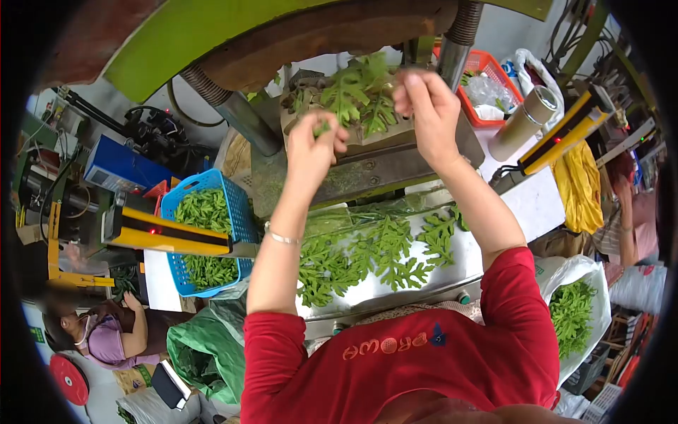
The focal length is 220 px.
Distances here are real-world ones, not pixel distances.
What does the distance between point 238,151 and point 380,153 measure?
697mm

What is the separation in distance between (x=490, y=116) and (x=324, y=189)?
431 mm

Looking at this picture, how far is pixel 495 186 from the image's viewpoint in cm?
35.7

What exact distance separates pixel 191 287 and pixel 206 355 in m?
0.33

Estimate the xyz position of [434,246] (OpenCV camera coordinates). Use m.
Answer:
(0.194, 0.073, 0.428)

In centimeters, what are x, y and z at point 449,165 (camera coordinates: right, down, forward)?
(12.8, -5.6, 23.7)

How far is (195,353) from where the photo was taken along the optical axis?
22.41 inches

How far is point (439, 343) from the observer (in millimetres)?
219

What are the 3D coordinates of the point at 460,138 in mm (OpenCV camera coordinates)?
(229, -144, 364)

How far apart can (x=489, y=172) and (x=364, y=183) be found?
1.079 feet

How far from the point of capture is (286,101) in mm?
374

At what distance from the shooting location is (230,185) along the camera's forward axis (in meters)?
0.60

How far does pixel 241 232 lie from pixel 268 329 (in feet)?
1.25

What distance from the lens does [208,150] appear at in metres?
1.21

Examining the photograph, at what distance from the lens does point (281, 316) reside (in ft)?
0.89

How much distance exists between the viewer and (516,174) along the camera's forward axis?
30.2cm

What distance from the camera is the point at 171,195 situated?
55.4 centimetres
